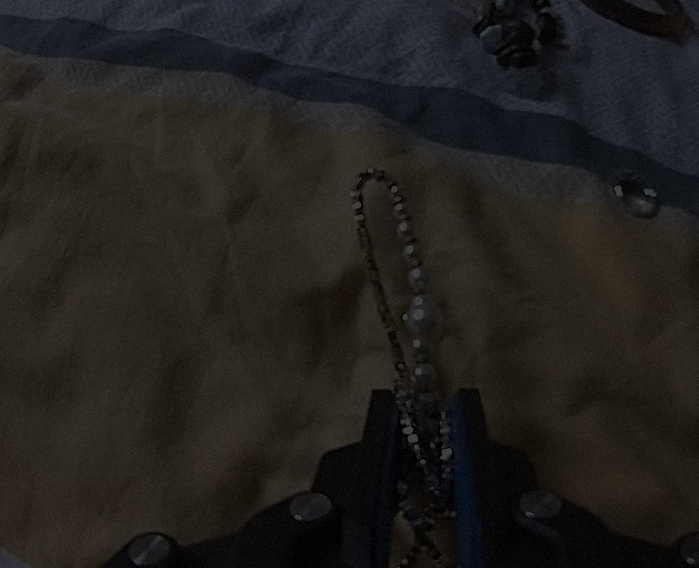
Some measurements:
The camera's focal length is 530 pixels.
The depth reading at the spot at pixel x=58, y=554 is 11.0 cm.
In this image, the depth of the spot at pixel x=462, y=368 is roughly 13.3 cm.
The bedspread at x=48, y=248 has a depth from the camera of 15.0 cm.
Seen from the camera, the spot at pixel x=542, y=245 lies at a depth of 15.3 cm.
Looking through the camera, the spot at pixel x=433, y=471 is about 11.3 cm away.
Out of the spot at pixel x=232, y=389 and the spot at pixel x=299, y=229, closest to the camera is the spot at pixel x=232, y=389.
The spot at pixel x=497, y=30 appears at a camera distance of 19.3 cm.
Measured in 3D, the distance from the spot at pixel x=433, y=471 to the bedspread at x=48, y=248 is 13.3 cm.
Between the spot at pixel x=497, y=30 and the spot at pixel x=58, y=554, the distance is 23.8 cm.
